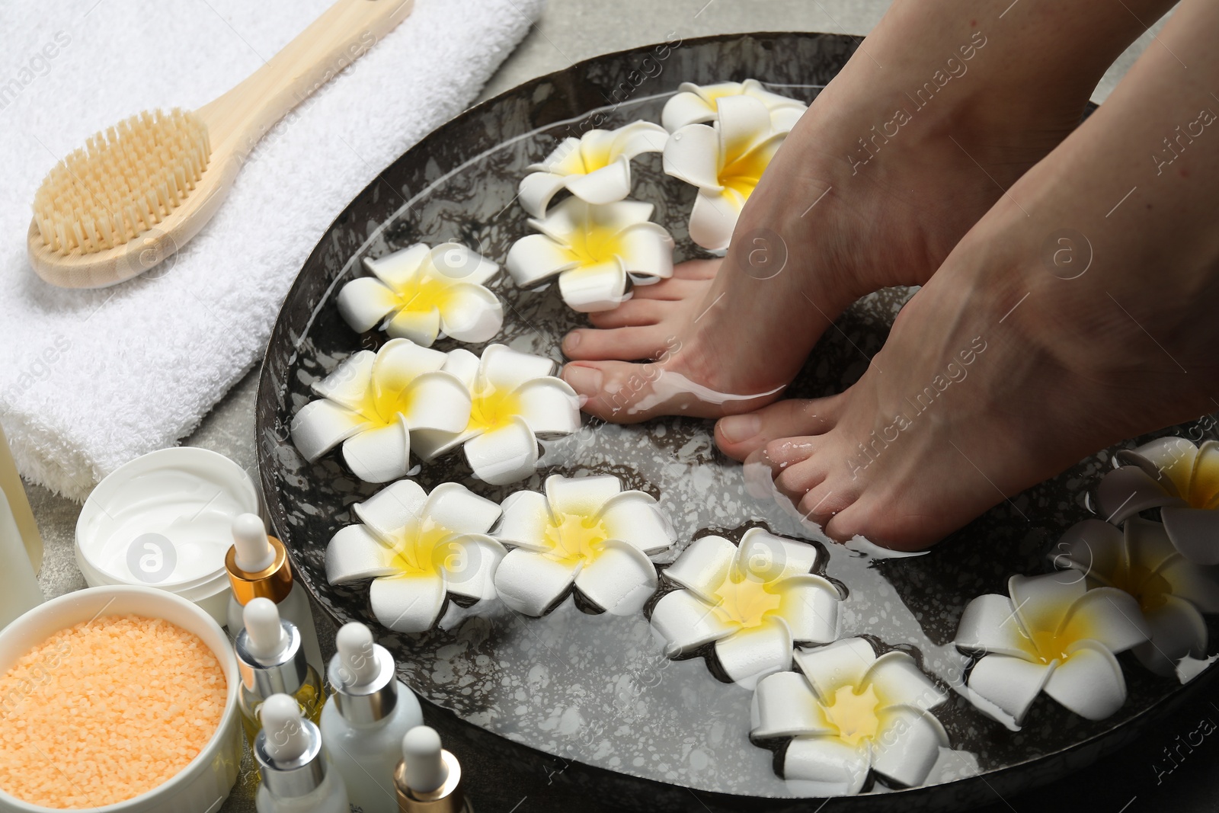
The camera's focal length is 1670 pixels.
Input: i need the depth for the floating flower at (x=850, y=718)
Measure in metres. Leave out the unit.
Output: 0.632
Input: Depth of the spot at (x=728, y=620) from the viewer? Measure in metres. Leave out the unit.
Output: 0.663
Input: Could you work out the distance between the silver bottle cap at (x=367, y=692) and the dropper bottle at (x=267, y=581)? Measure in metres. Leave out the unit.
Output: 0.069
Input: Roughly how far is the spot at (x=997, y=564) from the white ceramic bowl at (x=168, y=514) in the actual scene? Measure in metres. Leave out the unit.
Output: 0.364
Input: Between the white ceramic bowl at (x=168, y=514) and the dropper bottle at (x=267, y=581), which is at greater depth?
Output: white ceramic bowl
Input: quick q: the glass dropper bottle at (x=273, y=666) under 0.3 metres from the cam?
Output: No
